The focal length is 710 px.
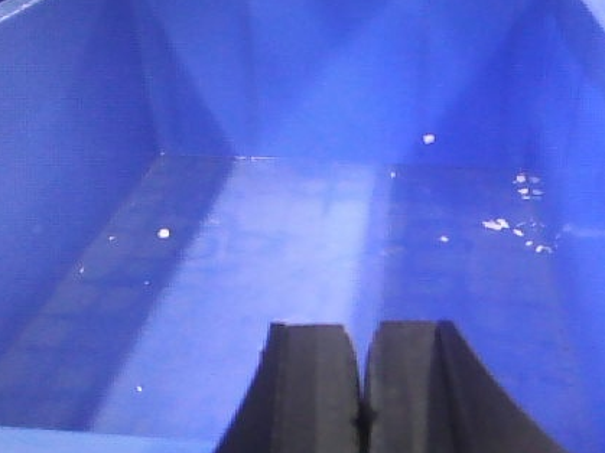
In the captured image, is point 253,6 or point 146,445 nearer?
point 146,445

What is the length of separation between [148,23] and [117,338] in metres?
0.258

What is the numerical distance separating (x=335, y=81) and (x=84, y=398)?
0.296 meters

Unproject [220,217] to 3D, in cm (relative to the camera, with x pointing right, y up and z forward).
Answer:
(-5.8, 0.7, 51.9)

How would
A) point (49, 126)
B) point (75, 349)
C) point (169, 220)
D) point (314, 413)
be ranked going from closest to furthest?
1. point (314, 413)
2. point (75, 349)
3. point (49, 126)
4. point (169, 220)

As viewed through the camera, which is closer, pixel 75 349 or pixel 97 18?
pixel 75 349

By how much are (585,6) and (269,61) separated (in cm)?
24.6

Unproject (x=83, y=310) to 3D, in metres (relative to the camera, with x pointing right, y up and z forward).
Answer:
(-0.127, -0.048, 0.435)

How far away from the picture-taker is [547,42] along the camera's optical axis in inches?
19.52

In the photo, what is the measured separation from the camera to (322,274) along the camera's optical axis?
0.455 m

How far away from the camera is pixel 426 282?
0.444m

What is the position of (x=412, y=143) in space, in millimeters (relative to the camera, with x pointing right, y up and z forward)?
(88, 67, 567)

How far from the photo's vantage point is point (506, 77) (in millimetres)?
529

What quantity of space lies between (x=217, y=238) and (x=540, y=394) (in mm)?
234

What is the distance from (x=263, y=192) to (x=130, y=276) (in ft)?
0.420

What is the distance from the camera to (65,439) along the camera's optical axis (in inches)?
5.59

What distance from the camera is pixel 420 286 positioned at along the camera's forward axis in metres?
0.440

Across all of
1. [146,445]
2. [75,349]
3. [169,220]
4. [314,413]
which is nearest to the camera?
[314,413]

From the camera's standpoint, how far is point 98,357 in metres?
0.402

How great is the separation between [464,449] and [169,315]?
36.0cm

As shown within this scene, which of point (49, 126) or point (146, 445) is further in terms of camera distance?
point (49, 126)

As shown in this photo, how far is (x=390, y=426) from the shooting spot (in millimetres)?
88

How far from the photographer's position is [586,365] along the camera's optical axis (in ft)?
1.183
